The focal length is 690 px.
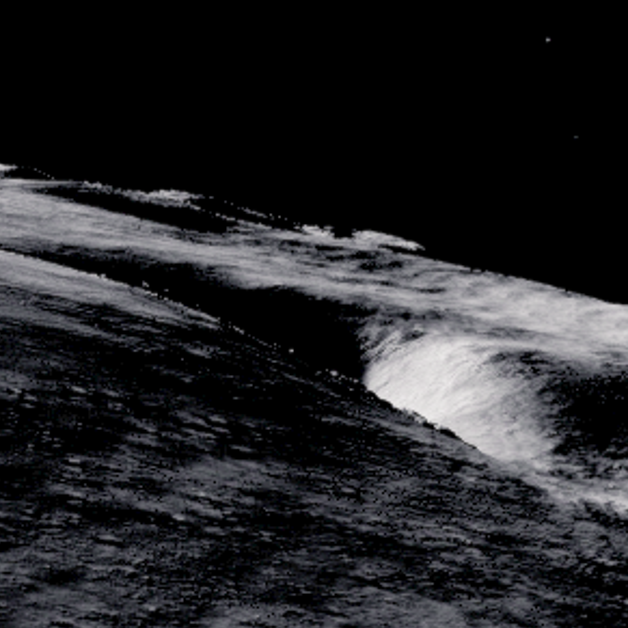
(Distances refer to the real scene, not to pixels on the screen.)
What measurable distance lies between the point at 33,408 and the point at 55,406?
631 millimetres

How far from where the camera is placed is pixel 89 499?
14.0 metres

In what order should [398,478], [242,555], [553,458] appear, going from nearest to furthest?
[242,555] → [398,478] → [553,458]

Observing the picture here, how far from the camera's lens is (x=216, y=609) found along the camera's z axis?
11835mm

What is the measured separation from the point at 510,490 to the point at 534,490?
8.25ft

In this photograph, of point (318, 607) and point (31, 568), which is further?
point (318, 607)

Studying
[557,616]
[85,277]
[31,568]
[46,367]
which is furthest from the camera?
[85,277]

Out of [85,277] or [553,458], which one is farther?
[553,458]

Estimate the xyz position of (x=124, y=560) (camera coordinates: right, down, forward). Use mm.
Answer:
(-2991, 4015, 12324)

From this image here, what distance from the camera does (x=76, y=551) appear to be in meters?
12.1

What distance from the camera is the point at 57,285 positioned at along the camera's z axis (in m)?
30.5

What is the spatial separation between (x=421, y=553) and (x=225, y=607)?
6.85 meters

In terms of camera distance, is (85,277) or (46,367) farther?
(85,277)

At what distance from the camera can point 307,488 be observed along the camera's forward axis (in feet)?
61.1

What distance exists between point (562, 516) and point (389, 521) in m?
10.1

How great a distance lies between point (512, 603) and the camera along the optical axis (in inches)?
648

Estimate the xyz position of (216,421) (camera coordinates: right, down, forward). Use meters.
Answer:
(-2.62, 3.08, 21.03)

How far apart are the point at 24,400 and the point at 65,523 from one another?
5.62m

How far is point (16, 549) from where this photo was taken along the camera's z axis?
1158 centimetres

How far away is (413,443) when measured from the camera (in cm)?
2769

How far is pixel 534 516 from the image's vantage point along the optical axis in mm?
23942

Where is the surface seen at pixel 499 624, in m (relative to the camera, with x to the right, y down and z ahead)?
(4.15, 6.71, 15.14)

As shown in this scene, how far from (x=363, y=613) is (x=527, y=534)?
10334mm
